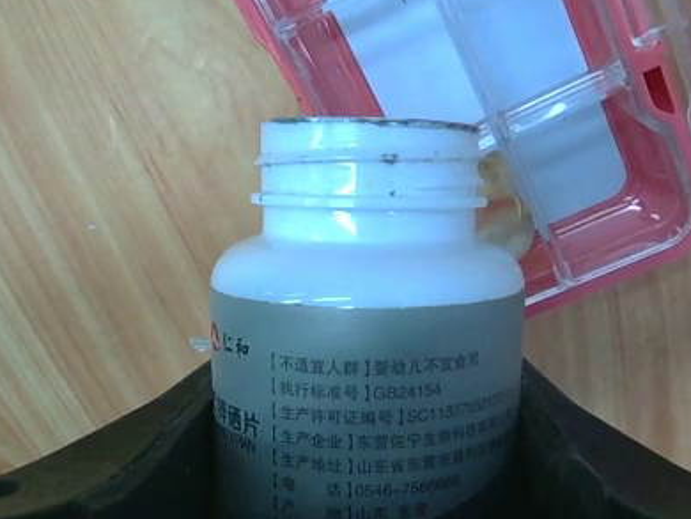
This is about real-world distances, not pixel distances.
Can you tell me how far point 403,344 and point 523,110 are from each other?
7.1 centimetres

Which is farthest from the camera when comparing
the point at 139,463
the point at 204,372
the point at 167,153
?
the point at 167,153

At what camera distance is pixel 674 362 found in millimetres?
166

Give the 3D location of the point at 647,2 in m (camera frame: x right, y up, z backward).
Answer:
(0.054, 0.046, -0.120)

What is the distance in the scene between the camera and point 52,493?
0.076m

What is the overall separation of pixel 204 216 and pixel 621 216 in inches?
3.68

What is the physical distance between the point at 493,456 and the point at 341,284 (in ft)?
0.114

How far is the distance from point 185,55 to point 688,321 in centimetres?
13.1

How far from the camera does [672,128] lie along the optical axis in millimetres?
127

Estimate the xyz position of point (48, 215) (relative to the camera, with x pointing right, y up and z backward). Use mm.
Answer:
(-69, 10, -168)

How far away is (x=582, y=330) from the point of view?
0.165 meters

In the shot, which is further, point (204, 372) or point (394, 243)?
point (204, 372)

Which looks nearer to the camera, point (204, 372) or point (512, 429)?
point (512, 429)

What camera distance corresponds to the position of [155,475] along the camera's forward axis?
0.088m

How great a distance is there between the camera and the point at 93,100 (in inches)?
6.09

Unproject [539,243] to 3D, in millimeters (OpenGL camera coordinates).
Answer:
(42, 3, -148)

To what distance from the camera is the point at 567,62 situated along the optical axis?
0.442 ft

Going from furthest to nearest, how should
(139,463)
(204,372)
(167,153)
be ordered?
(167,153) → (204,372) → (139,463)

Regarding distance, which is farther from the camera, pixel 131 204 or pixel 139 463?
pixel 131 204

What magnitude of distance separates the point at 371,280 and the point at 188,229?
85mm

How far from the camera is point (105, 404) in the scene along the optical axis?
0.190 meters

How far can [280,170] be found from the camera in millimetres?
100

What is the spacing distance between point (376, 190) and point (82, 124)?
0.091m
